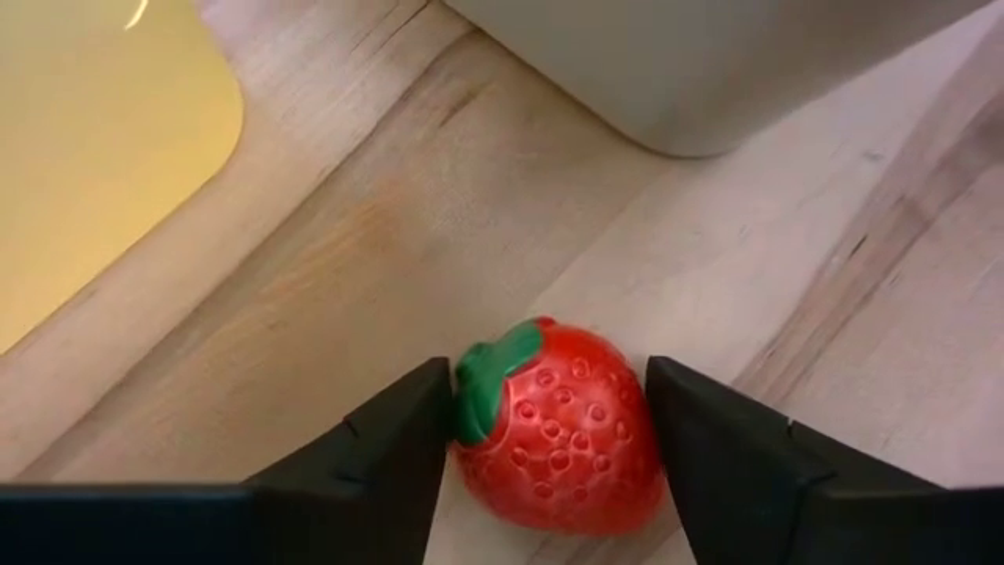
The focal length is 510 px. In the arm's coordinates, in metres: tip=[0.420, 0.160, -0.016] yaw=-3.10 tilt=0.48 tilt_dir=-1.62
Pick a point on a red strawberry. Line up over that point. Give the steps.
Red strawberry: pixel (560, 448)
Going straight down, the gripper lands at: (553, 375)
Error right in the picture ≈ -0.001 m
Error up in the picture ≈ -0.012 m
Picture right, in the arm's axes = (cos(yaw), sin(yaw)) = (cos(-3.10), sin(-3.10)) = (-0.999, -0.042)
Picture up, in the arm's axes = (-sin(yaw), cos(yaw)) = (0.042, -0.999)
Move = error right · picture right + error up · picture up = -0.001 · (-0.999, -0.042) + (-0.012) · (0.042, -0.999) = (0.000, 0.012) m
Goal = tip + move = (0.420, 0.160) + (0.000, 0.012) = (0.420, 0.172) m
Length of the move = √(0.000² + 0.012²) = 0.012 m
Lined up before moving (within 0.02 m)? 0.012 < 0.02, so yes
